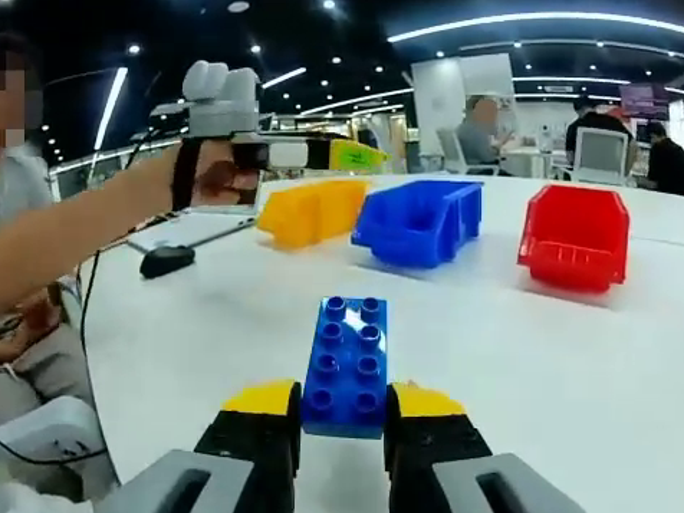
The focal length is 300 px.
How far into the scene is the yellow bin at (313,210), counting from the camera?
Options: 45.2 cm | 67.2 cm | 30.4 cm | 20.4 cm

45.2 cm

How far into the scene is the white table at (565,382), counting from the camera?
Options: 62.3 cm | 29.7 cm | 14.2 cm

14.2 cm

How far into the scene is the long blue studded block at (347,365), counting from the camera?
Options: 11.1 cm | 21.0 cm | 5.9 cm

11.1 cm

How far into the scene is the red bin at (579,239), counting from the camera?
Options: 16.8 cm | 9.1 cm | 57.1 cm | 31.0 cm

31.0 cm

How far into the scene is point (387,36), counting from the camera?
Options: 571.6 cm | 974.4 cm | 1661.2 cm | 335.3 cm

335.3 cm

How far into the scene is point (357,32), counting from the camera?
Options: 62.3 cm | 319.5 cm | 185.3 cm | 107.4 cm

319.5 cm

